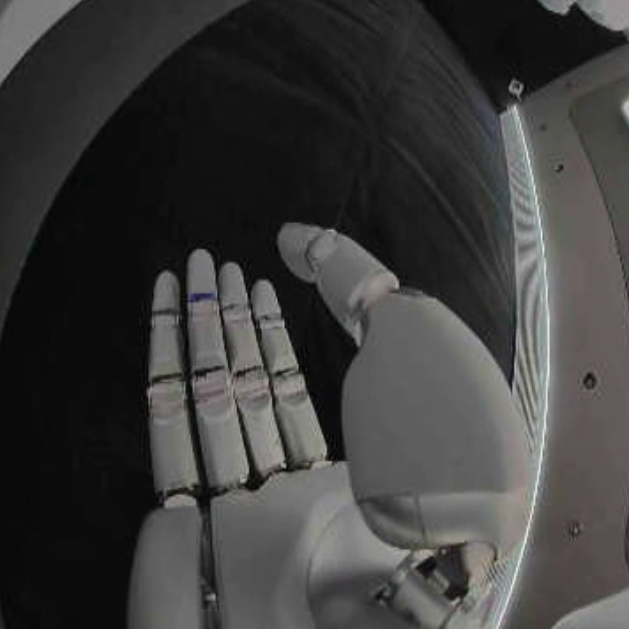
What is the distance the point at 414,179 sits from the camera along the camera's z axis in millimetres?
901

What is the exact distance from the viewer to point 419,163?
94.3 centimetres

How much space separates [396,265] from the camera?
2.564ft

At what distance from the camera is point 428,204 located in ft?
3.06

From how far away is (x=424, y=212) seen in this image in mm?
910

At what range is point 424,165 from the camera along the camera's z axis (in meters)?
0.96

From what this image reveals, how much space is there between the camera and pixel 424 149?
984 millimetres
